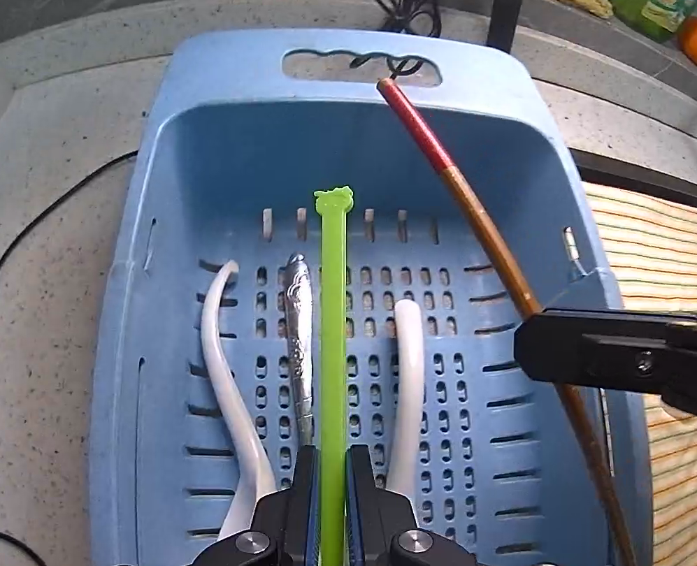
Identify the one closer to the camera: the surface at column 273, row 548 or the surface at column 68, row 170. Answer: surface at column 273, row 548
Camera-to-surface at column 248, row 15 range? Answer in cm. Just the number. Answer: 28.0
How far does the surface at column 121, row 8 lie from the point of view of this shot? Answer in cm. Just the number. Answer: 25.1
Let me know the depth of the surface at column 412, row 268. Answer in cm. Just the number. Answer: 22.1
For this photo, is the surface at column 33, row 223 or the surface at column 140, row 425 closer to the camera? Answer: surface at column 140, row 425
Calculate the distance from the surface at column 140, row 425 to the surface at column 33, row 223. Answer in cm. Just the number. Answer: 18.0
